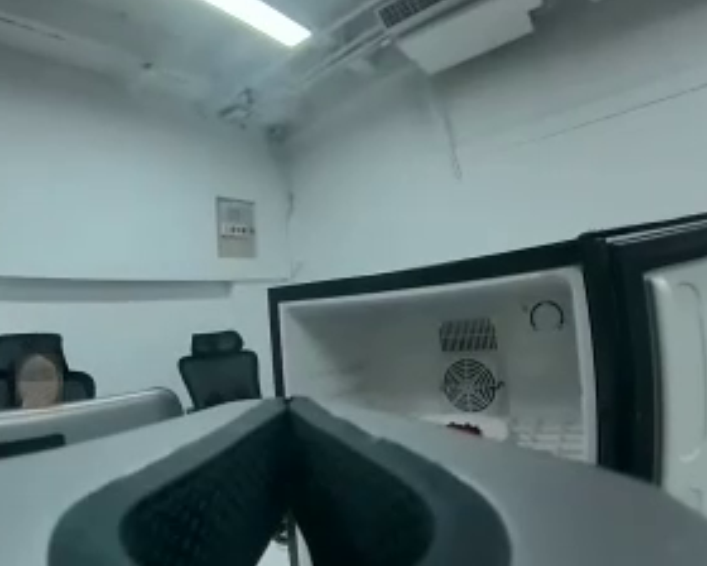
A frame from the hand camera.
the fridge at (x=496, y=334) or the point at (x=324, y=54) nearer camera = fridge at (x=496, y=334)
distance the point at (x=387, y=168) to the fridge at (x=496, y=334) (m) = 2.67
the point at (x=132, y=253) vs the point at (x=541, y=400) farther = point at (x=132, y=253)
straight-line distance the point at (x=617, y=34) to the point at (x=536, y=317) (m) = 2.63
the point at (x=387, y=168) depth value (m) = 3.02
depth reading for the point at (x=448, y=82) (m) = 2.66
